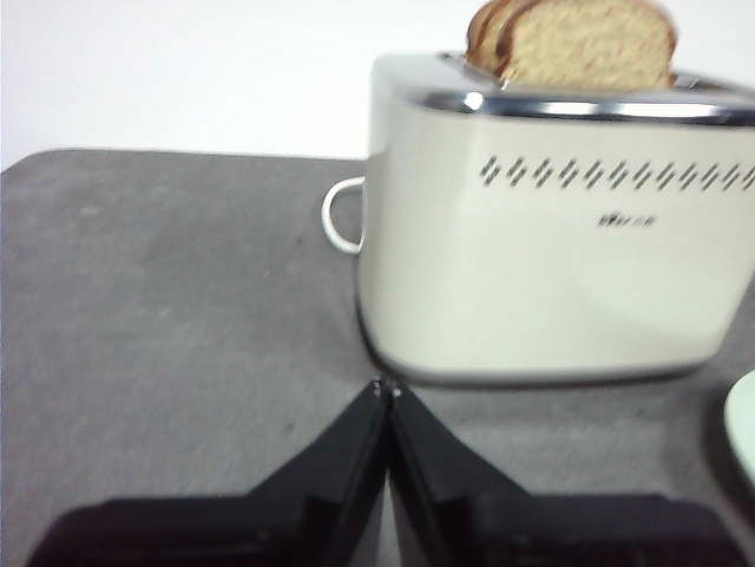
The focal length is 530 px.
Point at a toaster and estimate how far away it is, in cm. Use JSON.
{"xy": [555, 226], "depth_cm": 28.1}
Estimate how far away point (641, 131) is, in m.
0.261
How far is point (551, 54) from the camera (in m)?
0.283
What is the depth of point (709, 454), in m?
0.309
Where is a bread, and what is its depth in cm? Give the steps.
Position in the image: (590, 45)
Edge pixels: (498, 44), (675, 44)
Apparent span = 675 − 498 = 177 px
Physical span ≈ 9.5 cm
Depth = focal length × physical span ÷ apparent span = 530 × 9.5 ÷ 177 = 28.4 cm
